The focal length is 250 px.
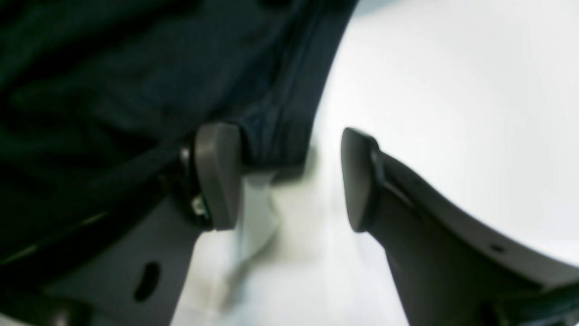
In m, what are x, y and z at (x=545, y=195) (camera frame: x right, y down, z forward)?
(0.141, 0.018, 0.135)

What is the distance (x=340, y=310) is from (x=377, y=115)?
4.14 inches

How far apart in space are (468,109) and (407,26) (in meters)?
0.06

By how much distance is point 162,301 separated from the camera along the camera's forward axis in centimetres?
7.1

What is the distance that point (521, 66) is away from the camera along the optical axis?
0.470 ft

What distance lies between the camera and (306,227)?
0.429ft

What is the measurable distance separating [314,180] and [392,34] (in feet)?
0.32

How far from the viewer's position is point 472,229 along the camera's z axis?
0.06 m

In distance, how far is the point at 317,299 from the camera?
0.414ft

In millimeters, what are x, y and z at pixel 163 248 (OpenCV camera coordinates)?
(-36, 24, 70)

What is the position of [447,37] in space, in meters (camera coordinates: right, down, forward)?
(0.092, -0.074, 0.145)

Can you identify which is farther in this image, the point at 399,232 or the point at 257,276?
the point at 257,276

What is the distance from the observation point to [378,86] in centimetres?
14.1

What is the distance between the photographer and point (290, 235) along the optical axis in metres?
0.13

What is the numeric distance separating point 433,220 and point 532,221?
0.400ft

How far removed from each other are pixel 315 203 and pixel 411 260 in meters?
0.07

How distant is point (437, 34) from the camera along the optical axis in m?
0.14

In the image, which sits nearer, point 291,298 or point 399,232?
point 399,232

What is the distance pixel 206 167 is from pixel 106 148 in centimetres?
9.0

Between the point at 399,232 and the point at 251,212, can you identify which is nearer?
the point at 399,232

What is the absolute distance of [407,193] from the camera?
7.0 centimetres
